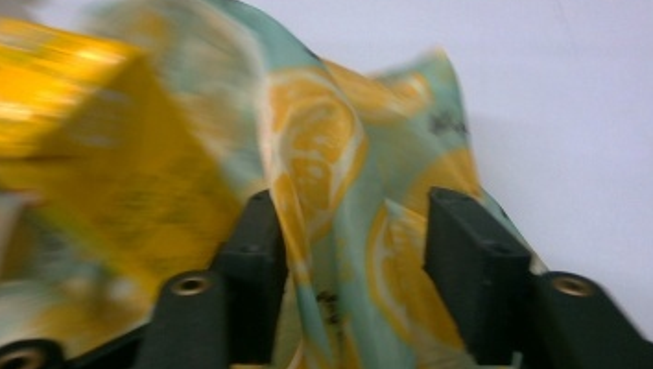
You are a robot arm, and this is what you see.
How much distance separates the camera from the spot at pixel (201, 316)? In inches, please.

~2.3 in

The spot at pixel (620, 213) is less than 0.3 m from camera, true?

yep

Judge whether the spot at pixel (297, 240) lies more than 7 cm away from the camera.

yep

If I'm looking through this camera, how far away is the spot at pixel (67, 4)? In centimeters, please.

~39.6 cm

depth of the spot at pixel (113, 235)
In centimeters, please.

~10.7 cm

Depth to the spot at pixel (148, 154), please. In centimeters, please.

~10.9 cm

